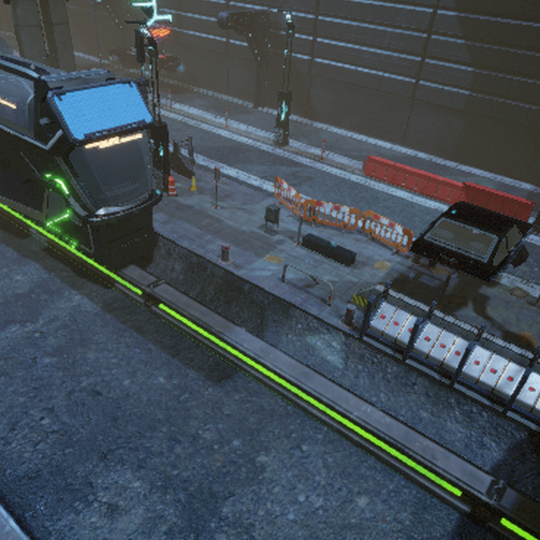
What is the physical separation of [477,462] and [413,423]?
5.09 ft

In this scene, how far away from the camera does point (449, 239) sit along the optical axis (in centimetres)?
1266

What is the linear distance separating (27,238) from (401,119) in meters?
18.2

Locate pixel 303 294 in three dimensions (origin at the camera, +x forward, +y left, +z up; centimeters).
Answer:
(1340, -91, -75)

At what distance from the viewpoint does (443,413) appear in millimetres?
10800

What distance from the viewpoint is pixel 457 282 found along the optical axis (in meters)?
14.5

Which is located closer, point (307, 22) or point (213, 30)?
point (307, 22)

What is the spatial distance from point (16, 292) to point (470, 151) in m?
20.3

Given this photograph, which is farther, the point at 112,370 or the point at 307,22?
the point at 307,22

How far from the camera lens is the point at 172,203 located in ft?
57.6

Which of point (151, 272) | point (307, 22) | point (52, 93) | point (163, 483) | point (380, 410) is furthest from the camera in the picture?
point (307, 22)

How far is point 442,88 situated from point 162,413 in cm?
1954

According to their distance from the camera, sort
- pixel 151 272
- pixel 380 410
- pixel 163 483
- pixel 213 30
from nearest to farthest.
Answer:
pixel 163 483 < pixel 380 410 < pixel 151 272 < pixel 213 30

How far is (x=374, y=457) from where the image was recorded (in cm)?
1022

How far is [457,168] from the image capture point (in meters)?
22.9

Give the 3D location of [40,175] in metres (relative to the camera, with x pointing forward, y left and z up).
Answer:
(13.05, 6.36, 2.55)

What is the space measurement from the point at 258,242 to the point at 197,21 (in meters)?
20.3

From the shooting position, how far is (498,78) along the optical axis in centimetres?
2107

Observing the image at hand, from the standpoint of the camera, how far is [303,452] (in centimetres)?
1019

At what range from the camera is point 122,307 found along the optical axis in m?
14.0

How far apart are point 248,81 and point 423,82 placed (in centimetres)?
1088

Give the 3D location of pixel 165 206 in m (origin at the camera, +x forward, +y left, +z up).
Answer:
(17.33, 3.87, 2.25)

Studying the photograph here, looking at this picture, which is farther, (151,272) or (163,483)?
(151,272)
